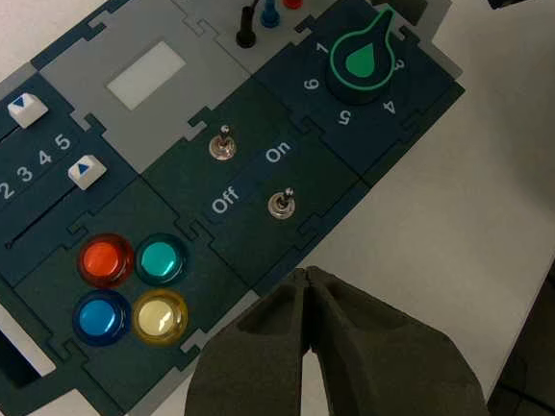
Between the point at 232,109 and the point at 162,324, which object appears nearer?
the point at 162,324

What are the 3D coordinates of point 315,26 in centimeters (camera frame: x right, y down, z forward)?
(2.7, -12.6, 29.0)

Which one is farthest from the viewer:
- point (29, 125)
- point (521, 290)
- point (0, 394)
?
point (521, 290)

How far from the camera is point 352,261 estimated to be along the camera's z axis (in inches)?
13.51

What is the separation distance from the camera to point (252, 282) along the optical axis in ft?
0.830

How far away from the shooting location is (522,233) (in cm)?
35.7

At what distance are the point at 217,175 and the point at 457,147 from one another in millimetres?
224

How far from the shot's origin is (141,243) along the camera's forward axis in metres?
0.250

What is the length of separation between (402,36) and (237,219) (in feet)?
0.569

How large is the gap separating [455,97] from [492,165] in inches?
4.49

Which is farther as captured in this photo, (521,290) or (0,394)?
(521,290)

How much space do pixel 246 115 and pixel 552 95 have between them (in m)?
0.299

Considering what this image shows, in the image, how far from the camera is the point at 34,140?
0.861ft

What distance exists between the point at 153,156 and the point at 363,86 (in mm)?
138

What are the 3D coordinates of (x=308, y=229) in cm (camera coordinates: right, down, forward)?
(1.9, 1.3, 26.1)

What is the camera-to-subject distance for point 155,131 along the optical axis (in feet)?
0.880

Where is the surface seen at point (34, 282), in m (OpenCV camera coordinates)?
(-0.144, 0.044, 0.245)

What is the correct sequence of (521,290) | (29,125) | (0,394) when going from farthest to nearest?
(521,290)
(29,125)
(0,394)

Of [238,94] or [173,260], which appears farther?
[238,94]

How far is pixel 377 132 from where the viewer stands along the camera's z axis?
0.275m

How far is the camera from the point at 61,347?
239 millimetres

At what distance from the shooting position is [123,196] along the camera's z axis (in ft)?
0.848

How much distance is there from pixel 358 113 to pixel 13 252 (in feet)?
0.758
